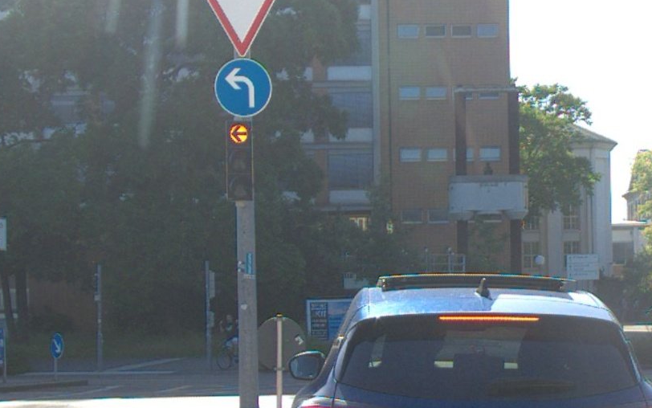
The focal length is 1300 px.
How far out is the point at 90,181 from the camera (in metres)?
51.5

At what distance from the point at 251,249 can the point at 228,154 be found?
3.96 m

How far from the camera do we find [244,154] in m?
54.8

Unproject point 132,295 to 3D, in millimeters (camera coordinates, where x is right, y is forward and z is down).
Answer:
(-7573, 52395, 3504)

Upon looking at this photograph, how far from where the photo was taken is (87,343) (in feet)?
178

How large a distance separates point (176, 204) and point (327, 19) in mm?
10072

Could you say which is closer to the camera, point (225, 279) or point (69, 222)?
point (69, 222)

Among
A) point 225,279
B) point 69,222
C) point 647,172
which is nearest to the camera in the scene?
point 69,222

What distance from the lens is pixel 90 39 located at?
5118 cm

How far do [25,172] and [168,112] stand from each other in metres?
5.68

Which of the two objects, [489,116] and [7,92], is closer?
[7,92]

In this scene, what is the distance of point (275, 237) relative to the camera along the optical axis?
64.4 metres

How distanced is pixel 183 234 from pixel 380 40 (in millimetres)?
31980

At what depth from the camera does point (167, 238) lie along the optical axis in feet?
169

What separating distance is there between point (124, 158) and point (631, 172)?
3680 cm

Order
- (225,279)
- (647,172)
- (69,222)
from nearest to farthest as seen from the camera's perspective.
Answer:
1. (69,222)
2. (225,279)
3. (647,172)

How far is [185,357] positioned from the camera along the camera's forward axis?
50254 millimetres

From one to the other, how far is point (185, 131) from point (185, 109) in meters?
0.82

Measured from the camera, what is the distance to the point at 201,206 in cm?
5354

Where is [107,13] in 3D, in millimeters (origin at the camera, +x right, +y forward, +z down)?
(-8379, 52147, -6985)

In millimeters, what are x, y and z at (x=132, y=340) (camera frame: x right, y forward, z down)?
(-7887, 54459, 5379)

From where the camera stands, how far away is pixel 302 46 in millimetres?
55223

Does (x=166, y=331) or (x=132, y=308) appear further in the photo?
(x=166, y=331)
